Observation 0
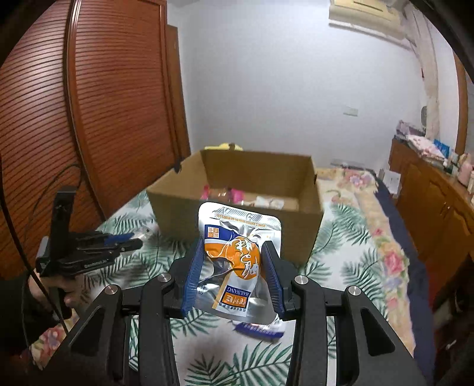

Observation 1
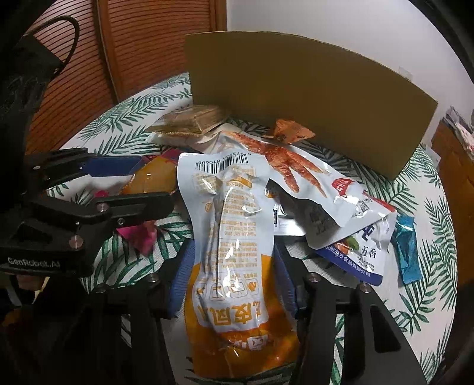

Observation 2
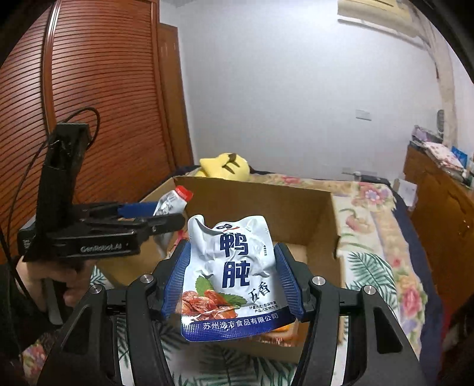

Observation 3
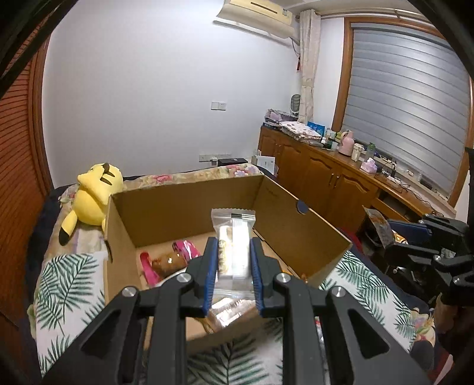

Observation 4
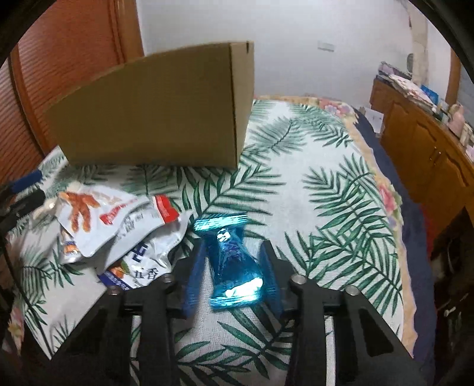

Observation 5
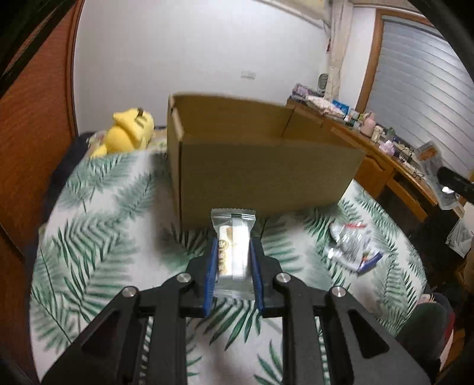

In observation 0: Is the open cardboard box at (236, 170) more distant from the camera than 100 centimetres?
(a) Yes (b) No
(b)
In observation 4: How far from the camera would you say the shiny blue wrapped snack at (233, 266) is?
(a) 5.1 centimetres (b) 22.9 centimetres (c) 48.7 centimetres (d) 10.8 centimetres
(d)
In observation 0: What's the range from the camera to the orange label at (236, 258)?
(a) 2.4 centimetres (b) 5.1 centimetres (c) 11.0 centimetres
(c)
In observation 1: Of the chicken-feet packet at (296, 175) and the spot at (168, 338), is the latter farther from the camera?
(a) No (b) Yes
(a)
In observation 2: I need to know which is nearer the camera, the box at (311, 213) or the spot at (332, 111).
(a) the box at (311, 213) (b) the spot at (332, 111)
(a)
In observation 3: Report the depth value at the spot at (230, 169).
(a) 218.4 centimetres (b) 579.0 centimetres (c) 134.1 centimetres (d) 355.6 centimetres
(c)
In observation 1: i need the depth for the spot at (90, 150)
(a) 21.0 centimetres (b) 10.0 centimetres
(a)
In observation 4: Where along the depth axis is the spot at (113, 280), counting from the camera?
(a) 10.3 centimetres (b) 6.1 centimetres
(a)
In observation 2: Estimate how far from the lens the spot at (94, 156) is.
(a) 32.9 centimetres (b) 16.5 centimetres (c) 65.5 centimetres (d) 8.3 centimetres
(c)
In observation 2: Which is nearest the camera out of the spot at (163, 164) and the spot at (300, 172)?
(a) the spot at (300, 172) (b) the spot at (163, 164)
(b)
